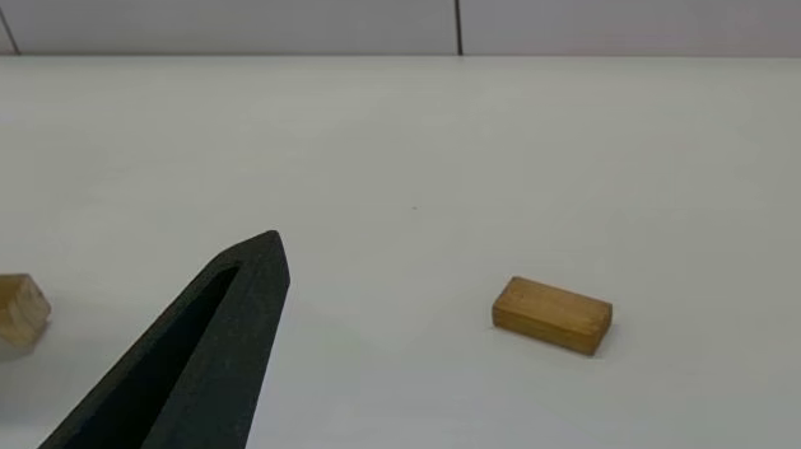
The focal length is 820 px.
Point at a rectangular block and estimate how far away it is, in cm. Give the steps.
Location: (549, 313)
Edges: (498, 297), (606, 331)
Size in pixels = √((606 − 498)² + (331 − 297)²) = 113 px
Physical size ≈ 6.2 cm
Distance = focal length × physical size ÷ size in pixels = 820 × 6.2 ÷ 113 = 45.0 cm
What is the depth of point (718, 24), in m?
0.68
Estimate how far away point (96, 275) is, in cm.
49.3
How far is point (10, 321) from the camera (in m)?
0.42
